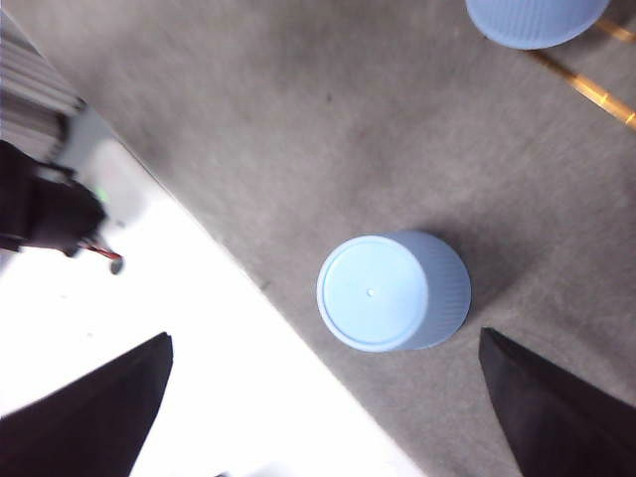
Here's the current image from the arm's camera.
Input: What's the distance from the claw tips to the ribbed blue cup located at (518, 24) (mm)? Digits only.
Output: 222
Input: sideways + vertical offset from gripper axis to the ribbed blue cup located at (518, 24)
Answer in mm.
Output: 106 to the right and 92 up
